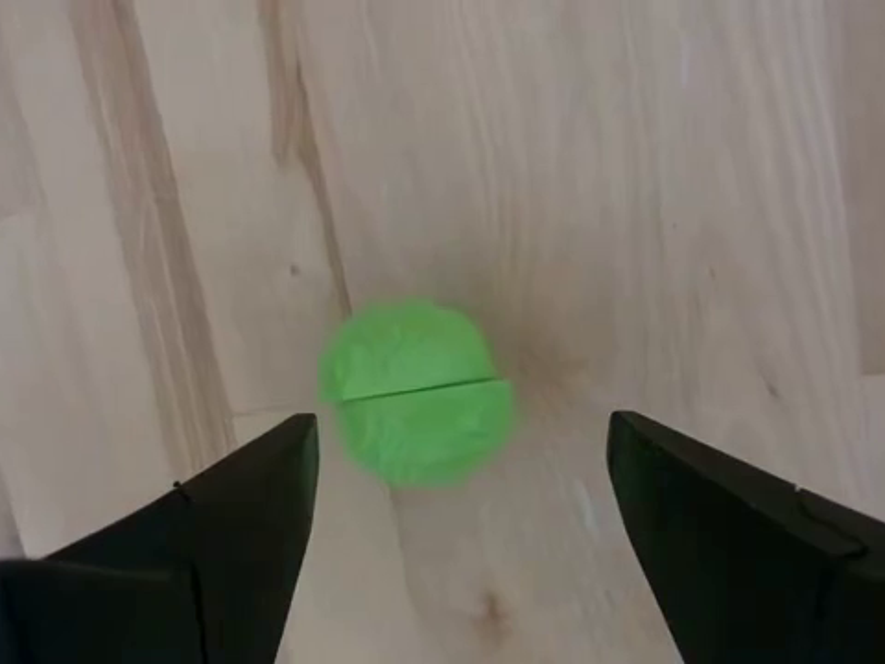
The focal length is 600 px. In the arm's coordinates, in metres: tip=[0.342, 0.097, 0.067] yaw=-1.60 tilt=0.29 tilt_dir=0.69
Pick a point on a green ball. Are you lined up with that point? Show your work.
Green ball: at (421, 395)
Spot straight below the gripper: (475, 391)
Error right in the picture ≈ -0.013 m
Error up in the picture ≈ -0.001 m
Picture right, in the arm's axes = (cos(yaw), sin(yaw)) = (cos(-1.60), sin(-1.60)) = (-0.029, -1.000)
Picture up, in the arm's axes = (-sin(yaw), cos(yaw)) = (1.000, -0.029)
Move = error right × picture right + error up × picture up = -0.013 × (-0.029, -1.000) + (-0.001) × (1.000, -0.029) = (-0.001, 0.013) m
New position = tip + move = (0.342, 0.097) + (-0.001, 0.013) = (0.341, 0.110) m
Distance to move = √((-0.001)² + 0.013²) = 0.013 m
Lined up (within 0.02 m)? 0.013 < 0.02, so yes
